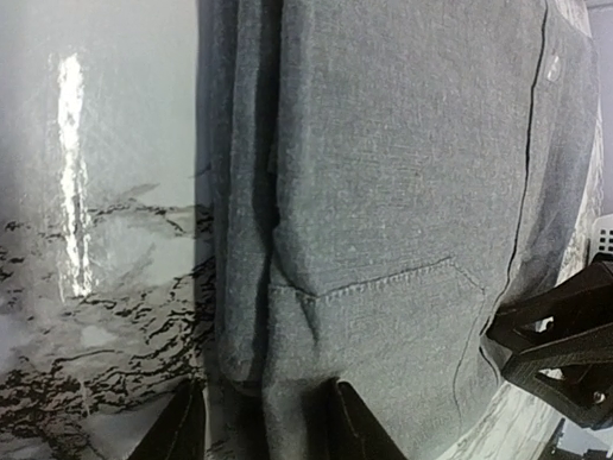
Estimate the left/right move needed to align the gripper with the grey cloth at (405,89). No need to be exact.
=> Right: 2 in.
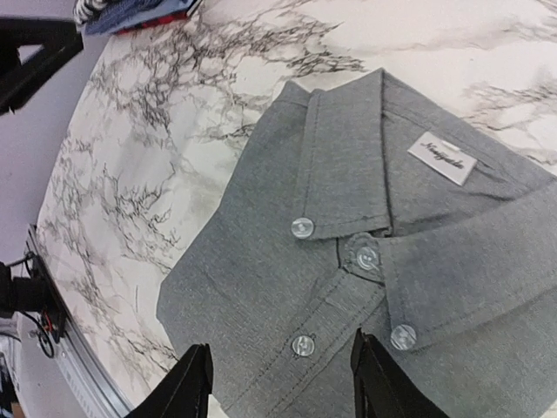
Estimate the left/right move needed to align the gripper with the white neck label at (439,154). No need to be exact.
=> Right: 3 in.
